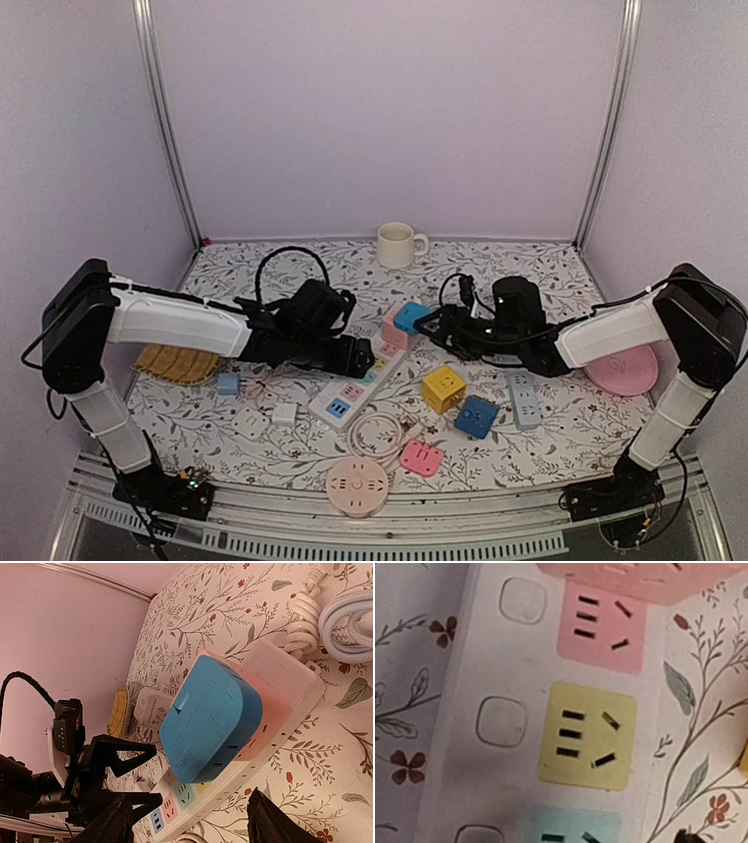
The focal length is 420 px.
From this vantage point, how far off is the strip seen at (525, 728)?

Approx. 13.6 cm

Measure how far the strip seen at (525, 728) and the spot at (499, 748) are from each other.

Approx. 1.1 cm

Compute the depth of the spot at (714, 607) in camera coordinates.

Approx. 20.9 cm

